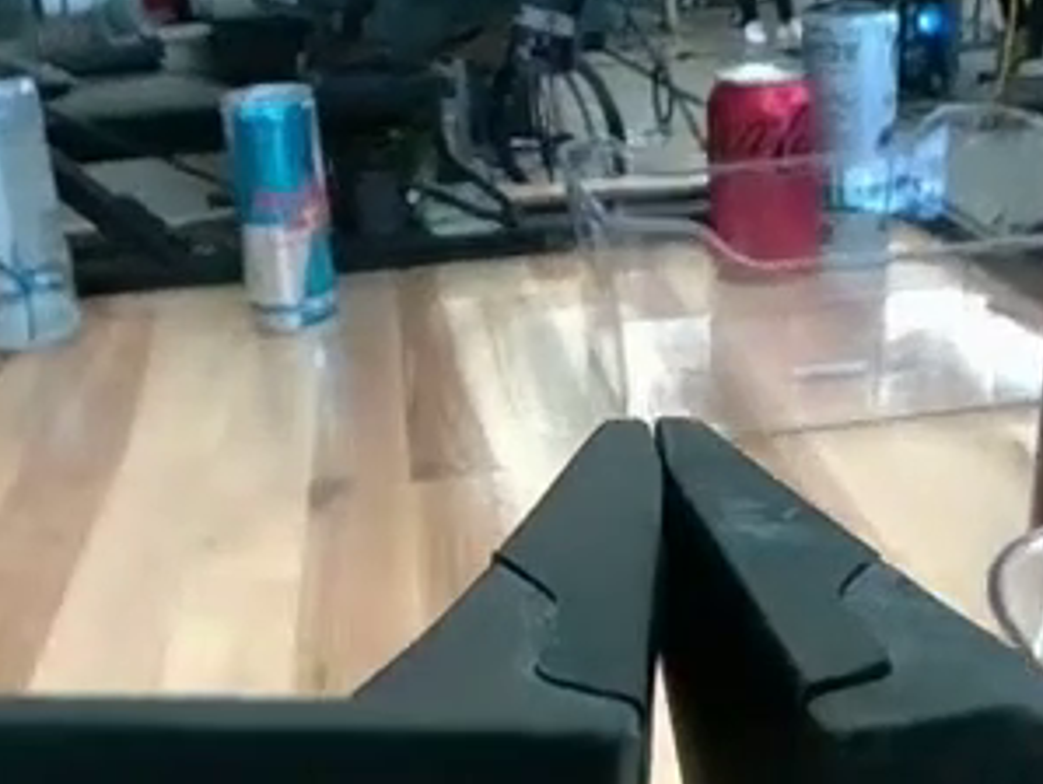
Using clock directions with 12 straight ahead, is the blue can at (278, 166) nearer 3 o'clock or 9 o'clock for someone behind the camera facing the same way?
9 o'clock
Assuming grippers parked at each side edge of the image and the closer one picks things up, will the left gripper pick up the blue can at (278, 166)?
Yes
